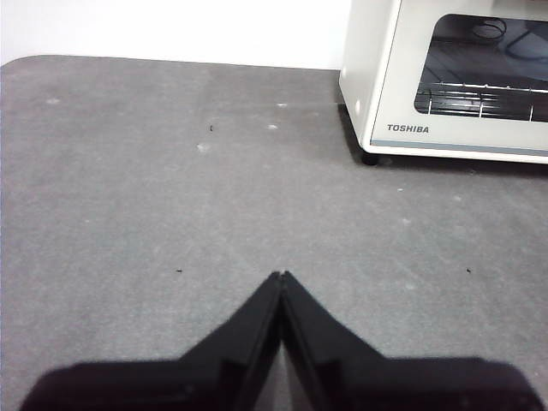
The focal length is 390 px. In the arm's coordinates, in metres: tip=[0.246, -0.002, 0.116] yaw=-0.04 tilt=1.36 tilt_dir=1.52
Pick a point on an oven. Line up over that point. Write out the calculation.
Oven: pixel (381, 77)
Where the gripper would land: below the picture
Error right in the picture ≈ 0.088 m
Error up in the picture ≈ 0.269 m
Picture right, in the arm's axes = (cos(yaw), sin(yaw)) = (cos(-0.04), sin(-0.04)) = (0.999, -0.040)
Picture up, in the arm's axes = (-sin(yaw), cos(yaw)) = (0.040, 0.999)
Move = error right · picture right + error up · picture up = 0.088 · (0.999, -0.040) + 0.269 · (0.040, 0.999) = (0.099, 0.265) m
Goal = tip + move = (0.246, -0.002) + (0.099, 0.265) = (0.345, 0.263) m
Distance to move = √(0.099² + 0.265²) = 0.283 m
Lined up to begin with (within 0.02 m)? 0.283 ≥ 0.02, so no
